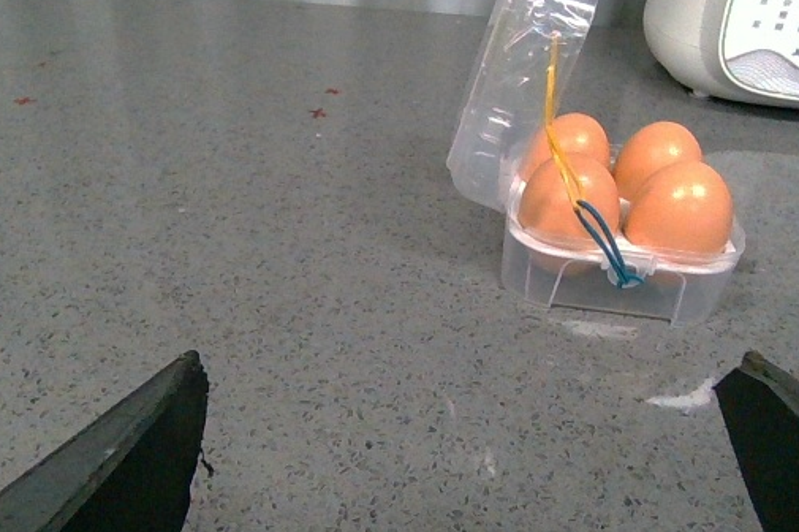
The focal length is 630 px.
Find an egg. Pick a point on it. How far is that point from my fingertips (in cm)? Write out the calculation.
Where the fingertips would meet: pixel (462, 375), depth ≈ 10.2 cm
Egg: pixel (681, 209), depth ≈ 25.2 cm
Ahead = object depth - fingertip depth = 25.2 - 10.2 = 15.0 cm
Right of the fingertips ≈ 10.1 cm
Down from the fingertips ≈ -3.4 cm
Total distance = √(ahead² + right² + down²) = √(15.0² + 10.1² + (-3.4)²) = 18.4 cm
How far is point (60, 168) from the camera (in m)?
0.365
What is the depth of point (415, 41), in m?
0.639
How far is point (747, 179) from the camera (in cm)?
40.3
